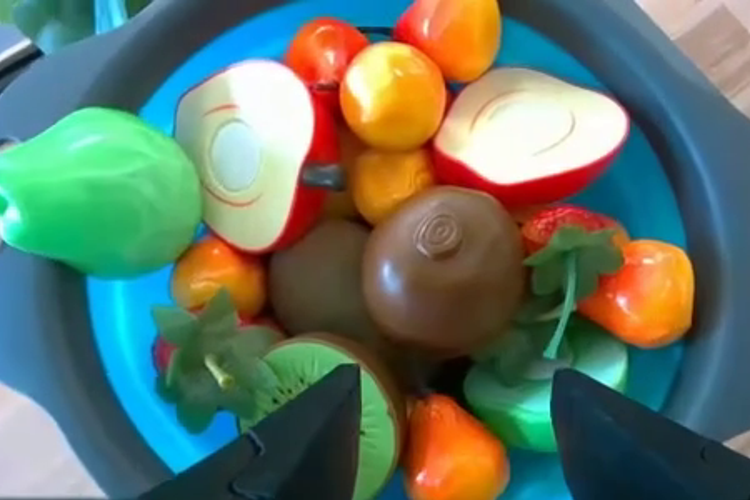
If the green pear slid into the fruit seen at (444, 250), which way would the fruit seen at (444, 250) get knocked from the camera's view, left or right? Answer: Right.
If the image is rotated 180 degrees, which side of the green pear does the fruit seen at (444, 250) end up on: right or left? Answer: Left.
